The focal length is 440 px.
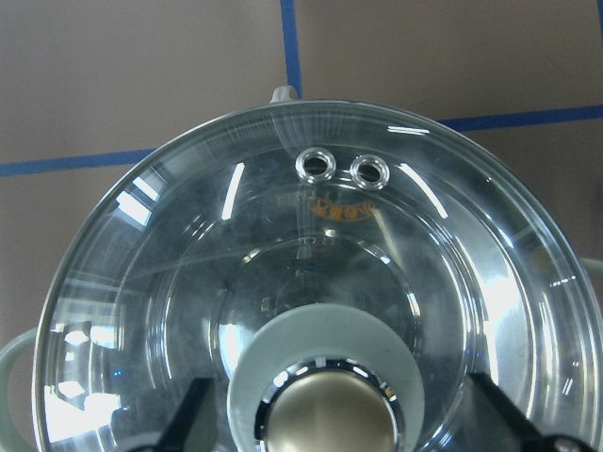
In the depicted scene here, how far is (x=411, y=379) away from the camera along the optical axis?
15.4 cm

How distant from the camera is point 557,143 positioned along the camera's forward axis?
1.066ft

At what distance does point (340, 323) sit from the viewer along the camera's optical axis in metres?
0.147

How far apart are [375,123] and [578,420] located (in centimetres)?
15.2

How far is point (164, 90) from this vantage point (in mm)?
326

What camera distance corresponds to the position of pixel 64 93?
1.069 ft

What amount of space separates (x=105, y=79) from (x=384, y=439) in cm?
31.6

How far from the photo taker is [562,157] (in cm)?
32.4

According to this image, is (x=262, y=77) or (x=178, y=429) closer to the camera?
(x=178, y=429)

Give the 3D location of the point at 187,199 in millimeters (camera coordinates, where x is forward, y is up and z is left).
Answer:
(201, 11, 56)

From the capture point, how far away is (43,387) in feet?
0.584

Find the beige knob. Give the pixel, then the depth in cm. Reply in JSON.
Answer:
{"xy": [326, 414], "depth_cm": 12.7}

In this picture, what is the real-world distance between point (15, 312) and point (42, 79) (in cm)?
17.5

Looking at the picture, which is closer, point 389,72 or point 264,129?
point 264,129

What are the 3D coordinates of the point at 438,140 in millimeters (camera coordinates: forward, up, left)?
(186, 35, -56)

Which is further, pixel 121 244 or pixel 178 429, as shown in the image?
pixel 121 244

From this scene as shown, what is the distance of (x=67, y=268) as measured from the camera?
184mm

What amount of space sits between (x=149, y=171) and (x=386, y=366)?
4.97 inches
